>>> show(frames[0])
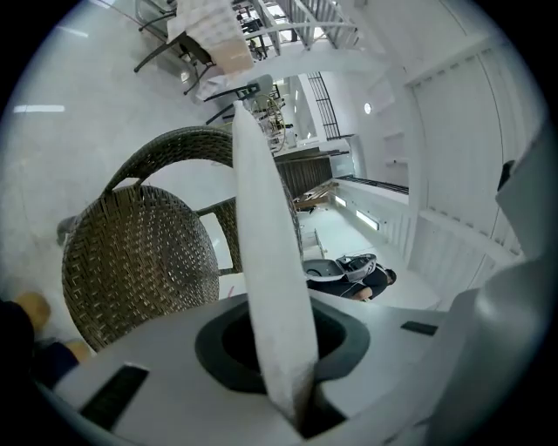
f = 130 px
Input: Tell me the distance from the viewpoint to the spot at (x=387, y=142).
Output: 405 centimeters
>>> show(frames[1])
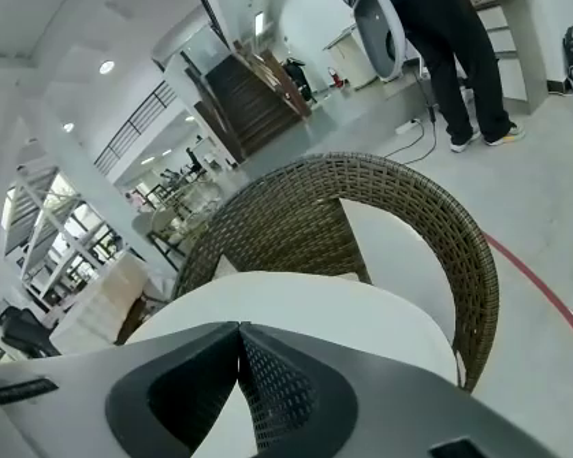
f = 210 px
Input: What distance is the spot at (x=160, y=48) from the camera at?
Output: 393 centimeters
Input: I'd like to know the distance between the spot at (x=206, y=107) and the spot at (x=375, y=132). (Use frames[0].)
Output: 658 centimeters
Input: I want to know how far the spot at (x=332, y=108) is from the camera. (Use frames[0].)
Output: 452 centimeters
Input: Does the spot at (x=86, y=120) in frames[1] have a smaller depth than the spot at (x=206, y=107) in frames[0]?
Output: no
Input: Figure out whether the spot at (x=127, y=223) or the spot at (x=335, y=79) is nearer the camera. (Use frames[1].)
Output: the spot at (x=127, y=223)
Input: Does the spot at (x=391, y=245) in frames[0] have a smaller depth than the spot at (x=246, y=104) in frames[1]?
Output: yes
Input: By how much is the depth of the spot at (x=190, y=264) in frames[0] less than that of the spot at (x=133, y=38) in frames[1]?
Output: 301 centimeters
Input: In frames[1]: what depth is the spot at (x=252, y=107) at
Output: 342 centimeters
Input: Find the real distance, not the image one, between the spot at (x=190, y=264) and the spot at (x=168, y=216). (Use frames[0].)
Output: 13 centimeters
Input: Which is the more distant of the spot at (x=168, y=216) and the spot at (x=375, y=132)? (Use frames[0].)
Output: the spot at (x=375, y=132)
